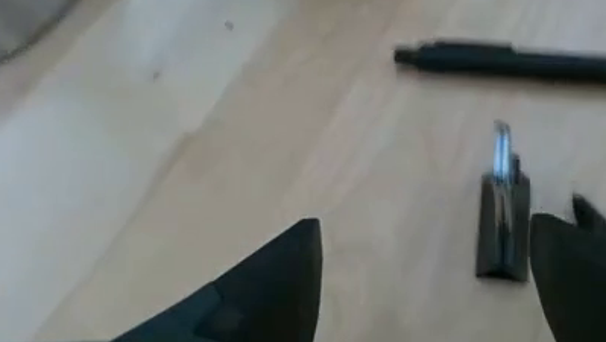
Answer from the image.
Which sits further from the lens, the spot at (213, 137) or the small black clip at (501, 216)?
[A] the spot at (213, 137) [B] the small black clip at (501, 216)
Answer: [A] the spot at (213, 137)
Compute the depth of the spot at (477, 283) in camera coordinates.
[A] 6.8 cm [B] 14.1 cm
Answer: [B] 14.1 cm
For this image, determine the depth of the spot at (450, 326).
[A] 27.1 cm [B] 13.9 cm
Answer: [B] 13.9 cm
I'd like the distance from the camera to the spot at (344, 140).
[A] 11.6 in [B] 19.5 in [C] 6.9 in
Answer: [C] 6.9 in
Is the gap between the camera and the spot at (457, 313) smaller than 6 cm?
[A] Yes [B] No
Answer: [B] No
